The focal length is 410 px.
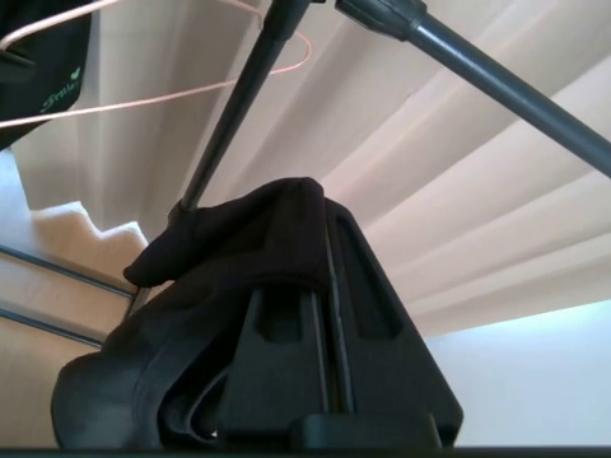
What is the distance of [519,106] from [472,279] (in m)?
0.813

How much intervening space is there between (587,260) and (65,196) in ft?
4.199

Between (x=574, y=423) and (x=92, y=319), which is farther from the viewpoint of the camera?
(x=92, y=319)

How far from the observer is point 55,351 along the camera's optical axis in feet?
3.362

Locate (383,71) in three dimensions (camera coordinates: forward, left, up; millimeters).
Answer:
(571, -106, 216)

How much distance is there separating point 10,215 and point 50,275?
0.642 feet

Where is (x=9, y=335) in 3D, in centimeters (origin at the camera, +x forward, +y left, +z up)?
(98.8, 74.3, -26.6)

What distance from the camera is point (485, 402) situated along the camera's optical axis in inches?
40.44

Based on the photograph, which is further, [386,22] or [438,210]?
[438,210]

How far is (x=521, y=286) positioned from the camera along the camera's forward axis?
3.260 ft

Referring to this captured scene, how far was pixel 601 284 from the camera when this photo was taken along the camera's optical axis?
89.3 cm

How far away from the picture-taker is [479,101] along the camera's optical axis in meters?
0.578

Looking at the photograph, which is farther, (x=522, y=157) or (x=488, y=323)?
(x=488, y=323)

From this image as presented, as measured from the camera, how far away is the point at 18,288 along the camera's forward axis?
40.79 inches

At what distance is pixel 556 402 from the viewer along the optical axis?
886 mm

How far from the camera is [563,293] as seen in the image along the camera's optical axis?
0.959m

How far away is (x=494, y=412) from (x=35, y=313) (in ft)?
3.848

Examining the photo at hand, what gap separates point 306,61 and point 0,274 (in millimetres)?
976

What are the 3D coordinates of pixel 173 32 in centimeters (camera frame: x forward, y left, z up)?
(59.5, 19.4, 29.0)

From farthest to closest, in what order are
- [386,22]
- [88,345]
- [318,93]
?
[88,345]
[318,93]
[386,22]

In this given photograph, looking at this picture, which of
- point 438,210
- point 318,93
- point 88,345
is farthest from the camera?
point 88,345

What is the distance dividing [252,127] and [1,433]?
922 mm

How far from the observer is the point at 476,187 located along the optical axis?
0.740 m
